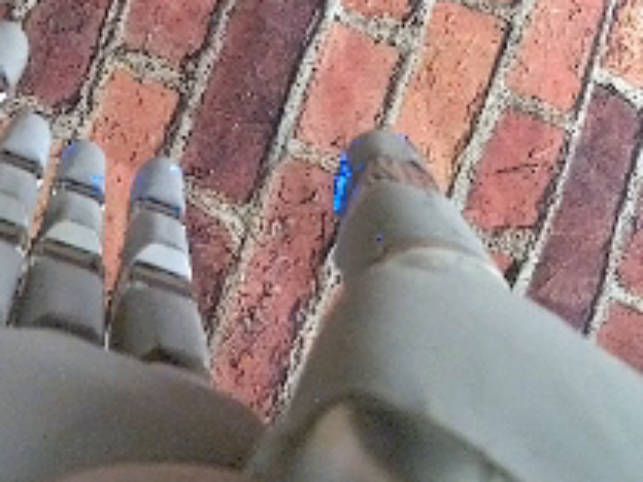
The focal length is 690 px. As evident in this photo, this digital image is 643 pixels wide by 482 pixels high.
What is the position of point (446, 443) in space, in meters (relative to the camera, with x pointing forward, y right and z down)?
(0.056, 0.008, 0.013)

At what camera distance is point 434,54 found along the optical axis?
54.2 centimetres

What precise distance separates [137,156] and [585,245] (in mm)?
347

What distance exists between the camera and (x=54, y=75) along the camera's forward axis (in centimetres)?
44.7

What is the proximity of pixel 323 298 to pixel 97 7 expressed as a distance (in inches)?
10.14

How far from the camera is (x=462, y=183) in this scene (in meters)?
0.56

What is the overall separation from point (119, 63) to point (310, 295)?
21.2 centimetres

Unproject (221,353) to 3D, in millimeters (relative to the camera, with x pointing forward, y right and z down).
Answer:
(512, -76, 76)

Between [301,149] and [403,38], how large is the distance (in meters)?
0.11

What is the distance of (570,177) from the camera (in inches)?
23.13

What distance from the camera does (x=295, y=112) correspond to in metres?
0.51

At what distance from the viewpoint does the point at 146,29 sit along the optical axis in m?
0.47

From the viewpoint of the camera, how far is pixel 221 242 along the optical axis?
50.3 centimetres

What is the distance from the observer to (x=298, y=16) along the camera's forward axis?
0.50 m

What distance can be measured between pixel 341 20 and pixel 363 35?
1.9 cm

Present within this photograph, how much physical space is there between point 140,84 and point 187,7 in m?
0.06

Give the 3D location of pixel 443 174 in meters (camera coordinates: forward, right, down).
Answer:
(0.553, 0.084, -0.048)

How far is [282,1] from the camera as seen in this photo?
0.50 m
